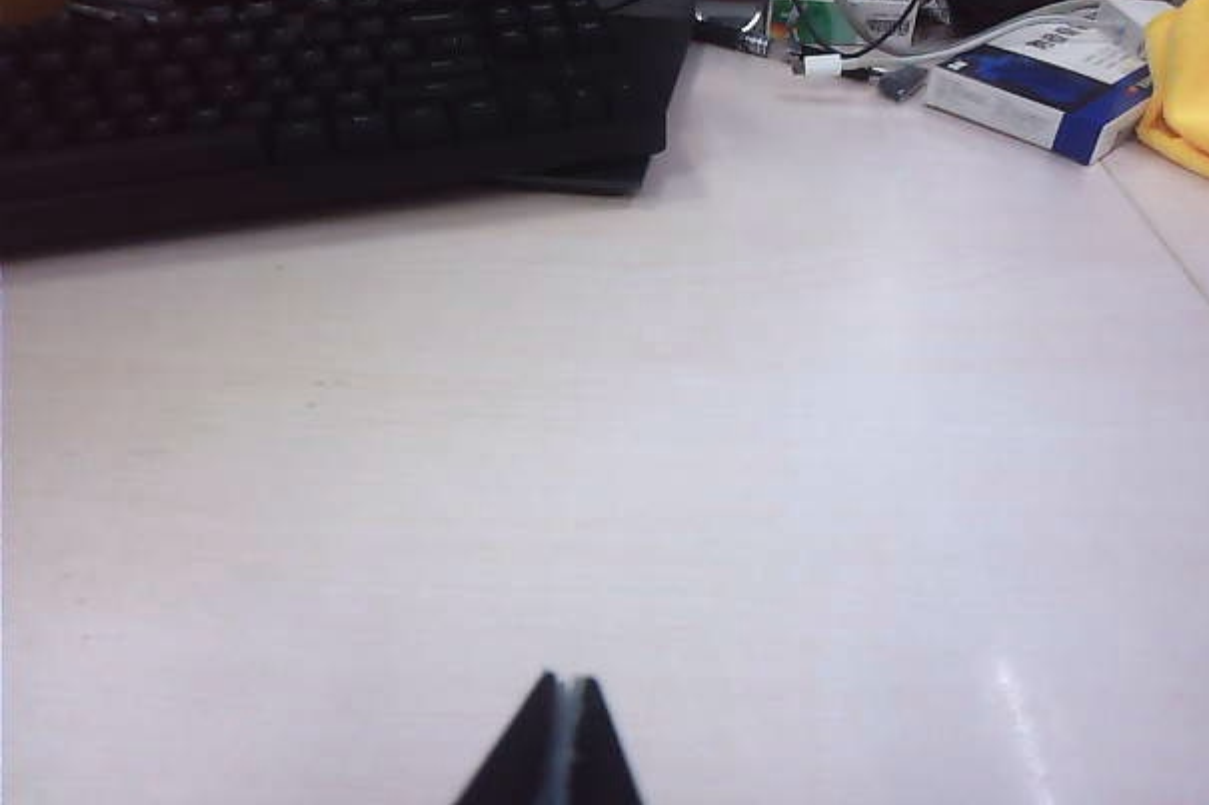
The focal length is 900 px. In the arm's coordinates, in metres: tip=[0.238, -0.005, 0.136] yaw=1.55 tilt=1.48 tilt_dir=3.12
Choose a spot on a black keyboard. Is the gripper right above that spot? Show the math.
Black keyboard: at (318, 96)
Where the gripper would land: below the picture
Offset right in the picture ≈ -0.138 m
Offset up in the picture ≈ 0.317 m
Picture right, in the arm's axes = (cos(yaw), sin(yaw)) = (cos(1.55), sin(1.55)) = (0.021, 1.000)
Picture up, in the arm's axes = (-sin(yaw), cos(yaw)) = (-1.000, 0.021)
Move = offset right · picture right + offset up · picture up = -0.138 · (0.021, 1.000) + 0.317 · (-1.000, 0.021) = (-0.320, -0.131) m
Target = tip + move = (0.238, -0.005) + (-0.320, -0.131) = (-0.082, -0.136) m
Length of the move = √((-0.320)² + (-0.131)²) = 0.346 m
Lined up (within 0.02 m)? 0.346 ≥ 0.02, so no
